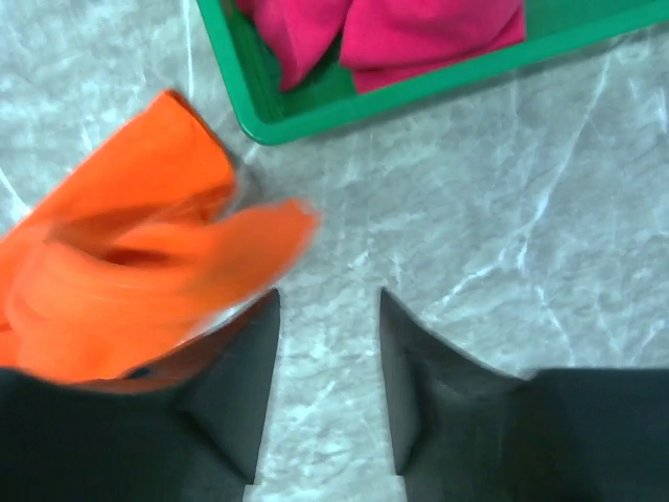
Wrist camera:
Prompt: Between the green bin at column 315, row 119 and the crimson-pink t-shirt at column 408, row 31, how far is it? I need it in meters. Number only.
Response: 0.072

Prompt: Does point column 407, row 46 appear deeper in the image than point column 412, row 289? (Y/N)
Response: N

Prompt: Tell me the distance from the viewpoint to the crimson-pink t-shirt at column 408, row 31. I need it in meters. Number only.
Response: 0.228

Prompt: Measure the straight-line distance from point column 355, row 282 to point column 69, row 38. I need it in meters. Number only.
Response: 0.254

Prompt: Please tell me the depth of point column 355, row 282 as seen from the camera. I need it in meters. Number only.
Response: 0.308

